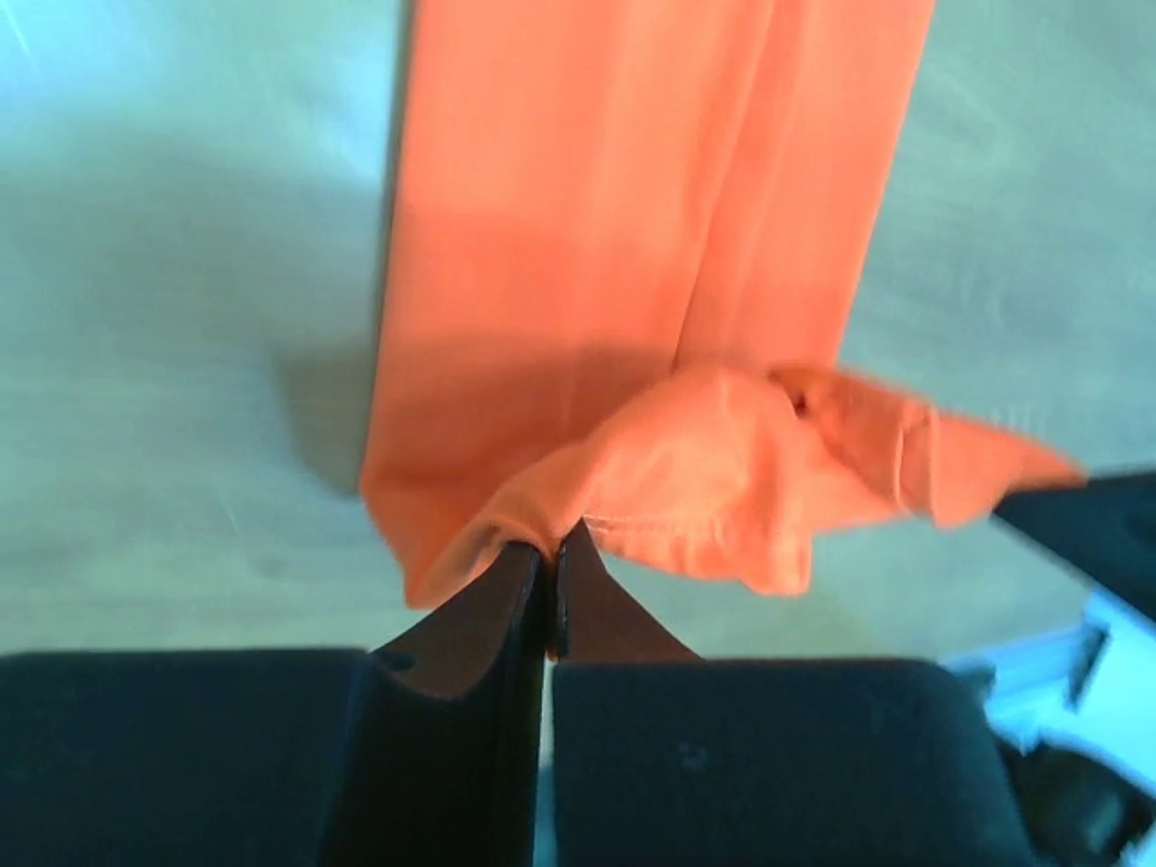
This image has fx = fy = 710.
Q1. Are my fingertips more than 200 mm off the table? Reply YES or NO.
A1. NO.

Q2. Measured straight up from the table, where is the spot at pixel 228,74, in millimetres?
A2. Its height is 0 mm.

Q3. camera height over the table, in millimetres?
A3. The camera is at 213 mm.

